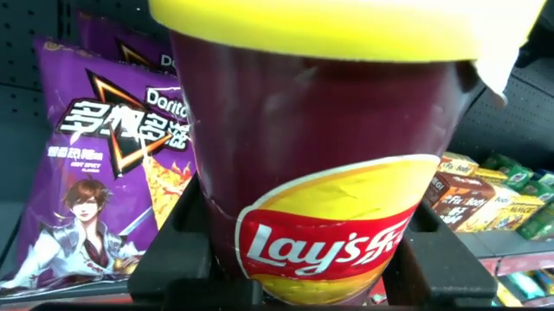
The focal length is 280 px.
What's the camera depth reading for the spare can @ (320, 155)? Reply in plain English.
The distance from the camera to the spare can @ (320, 155) is 5.1 centimeters.
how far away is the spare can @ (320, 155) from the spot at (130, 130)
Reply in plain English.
Taking depth into account, the spot at (130, 130) and the spare can @ (320, 155) are 25.5 centimeters apart.
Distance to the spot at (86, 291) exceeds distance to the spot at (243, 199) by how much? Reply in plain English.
The spot at (86, 291) is more remote from the camera than the spot at (243, 199) by 20.4 centimeters.
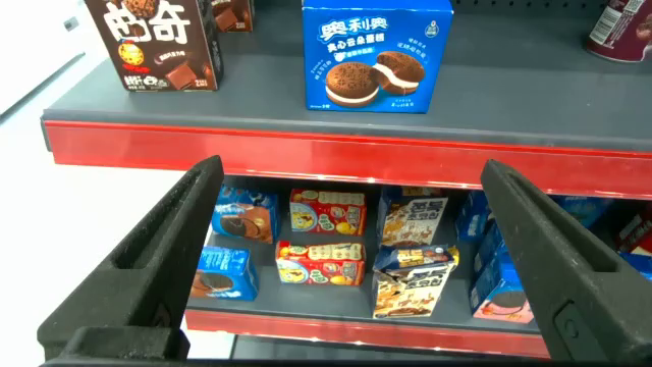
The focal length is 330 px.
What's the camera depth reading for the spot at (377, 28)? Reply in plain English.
The distance from the camera to the spot at (377, 28) is 23.6 centimeters.
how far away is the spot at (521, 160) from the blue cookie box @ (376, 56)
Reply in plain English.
Taking depth into account, the blue cookie box @ (376, 56) and the spot at (521, 160) are 14.6 centimeters apart.
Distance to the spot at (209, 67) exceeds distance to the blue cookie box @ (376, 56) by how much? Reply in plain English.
The spot at (209, 67) is more remote from the camera than the blue cookie box @ (376, 56) by 4.0 centimeters.
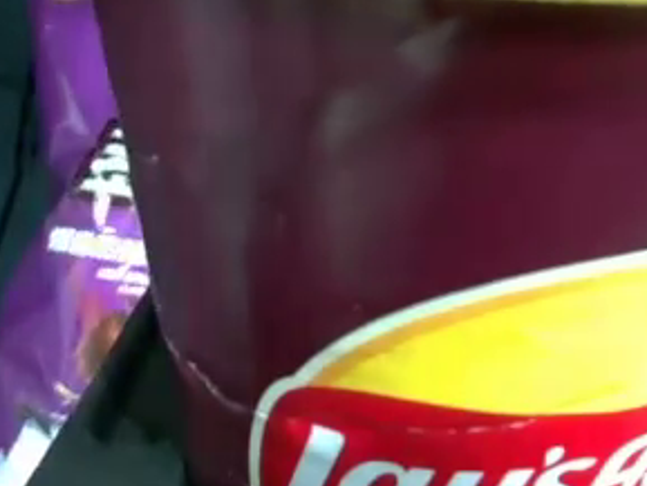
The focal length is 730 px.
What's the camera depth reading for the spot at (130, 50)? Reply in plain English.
The distance from the camera to the spot at (130, 50) is 5.6 centimeters.
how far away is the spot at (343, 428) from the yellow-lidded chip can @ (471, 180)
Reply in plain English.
Taking depth into account, the yellow-lidded chip can @ (471, 180) and the spot at (343, 428) are 2.6 centimeters apart.
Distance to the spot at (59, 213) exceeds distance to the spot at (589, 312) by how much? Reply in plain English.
The spot at (59, 213) is more remote from the camera than the spot at (589, 312) by 21.6 centimeters.
